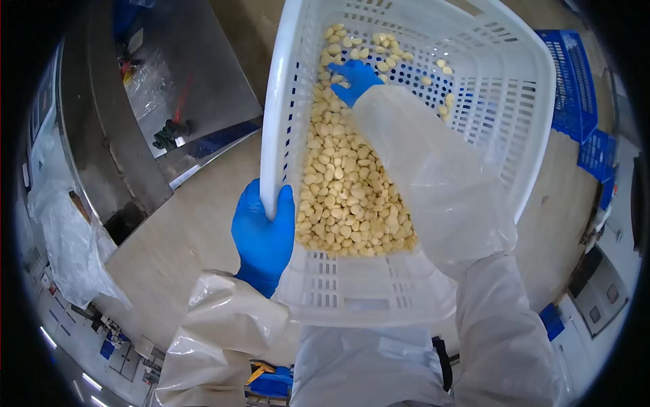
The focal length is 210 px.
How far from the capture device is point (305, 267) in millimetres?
461

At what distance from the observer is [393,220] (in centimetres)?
48.7

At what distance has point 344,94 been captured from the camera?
0.343 metres

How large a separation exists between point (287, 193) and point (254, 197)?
43 mm

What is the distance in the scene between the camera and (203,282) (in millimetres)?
205

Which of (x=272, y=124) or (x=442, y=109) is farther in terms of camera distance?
(x=442, y=109)

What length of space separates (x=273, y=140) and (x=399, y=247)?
0.471 m

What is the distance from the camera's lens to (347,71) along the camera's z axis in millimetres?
335

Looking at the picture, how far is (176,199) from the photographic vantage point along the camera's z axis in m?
1.015

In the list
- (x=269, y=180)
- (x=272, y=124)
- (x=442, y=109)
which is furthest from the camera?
(x=442, y=109)

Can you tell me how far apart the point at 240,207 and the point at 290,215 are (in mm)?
60

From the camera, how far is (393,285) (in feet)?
1.486

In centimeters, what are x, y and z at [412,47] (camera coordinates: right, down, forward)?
(19.9, -38.8, 37.2)

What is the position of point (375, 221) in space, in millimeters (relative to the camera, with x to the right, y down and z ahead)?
(103, 37, 481)

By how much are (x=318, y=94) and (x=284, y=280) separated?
41.7cm

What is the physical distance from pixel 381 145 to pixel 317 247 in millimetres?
298

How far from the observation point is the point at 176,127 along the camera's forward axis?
23.60 inches

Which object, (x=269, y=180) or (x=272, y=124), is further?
(x=269, y=180)

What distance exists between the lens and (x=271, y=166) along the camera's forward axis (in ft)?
0.671

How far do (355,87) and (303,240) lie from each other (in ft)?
1.217

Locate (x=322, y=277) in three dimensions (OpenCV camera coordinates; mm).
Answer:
(-20, 161, 450)

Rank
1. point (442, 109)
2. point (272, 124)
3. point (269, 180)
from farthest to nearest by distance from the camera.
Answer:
point (442, 109) > point (269, 180) > point (272, 124)
